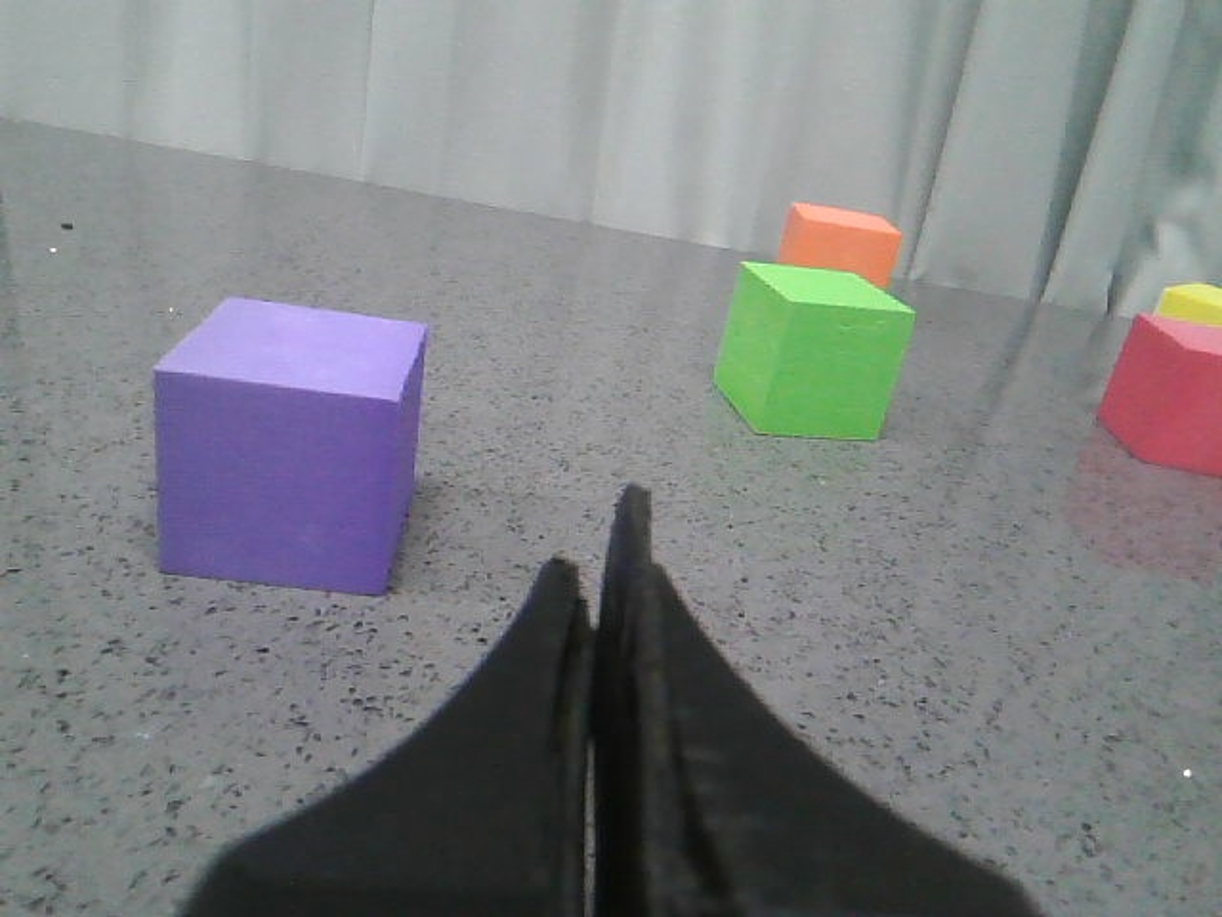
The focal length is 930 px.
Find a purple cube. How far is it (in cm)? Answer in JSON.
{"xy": [287, 402], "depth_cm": 23.4}
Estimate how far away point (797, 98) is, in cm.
71.0
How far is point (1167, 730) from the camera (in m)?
0.264
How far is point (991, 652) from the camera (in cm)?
28.4
